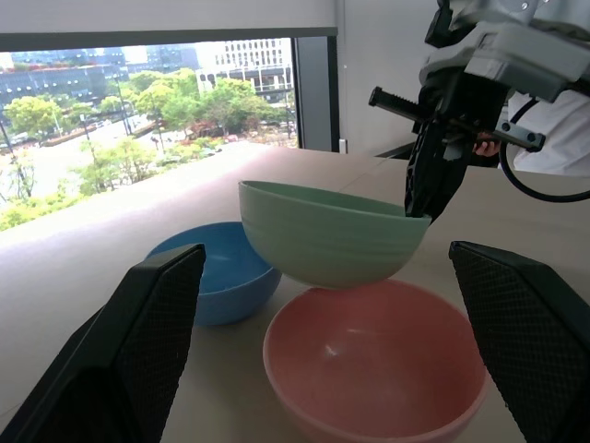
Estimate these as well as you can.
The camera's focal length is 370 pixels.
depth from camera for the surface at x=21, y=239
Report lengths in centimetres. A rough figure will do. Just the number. 54
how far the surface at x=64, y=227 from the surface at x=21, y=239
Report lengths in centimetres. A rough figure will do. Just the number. 6
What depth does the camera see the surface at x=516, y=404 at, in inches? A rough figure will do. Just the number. 3
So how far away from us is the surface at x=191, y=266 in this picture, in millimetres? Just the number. 90
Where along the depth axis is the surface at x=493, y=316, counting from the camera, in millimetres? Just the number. 81
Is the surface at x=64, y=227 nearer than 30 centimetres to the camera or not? no
